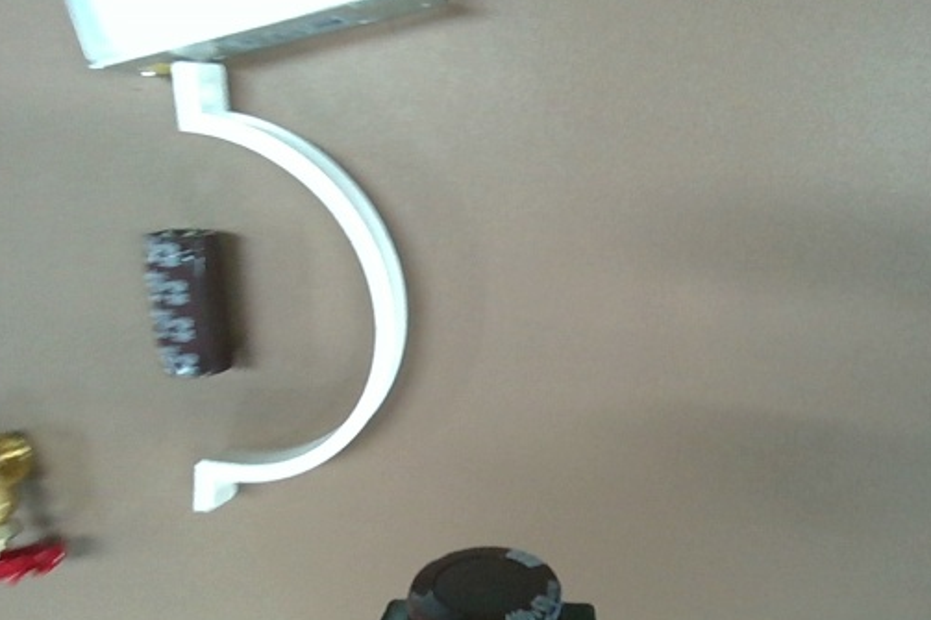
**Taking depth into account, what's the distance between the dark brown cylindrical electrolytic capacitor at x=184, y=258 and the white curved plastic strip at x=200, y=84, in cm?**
6.9 cm

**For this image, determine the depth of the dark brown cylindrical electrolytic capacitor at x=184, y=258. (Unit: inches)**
11.7 in

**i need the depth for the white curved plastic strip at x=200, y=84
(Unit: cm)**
28.0 cm

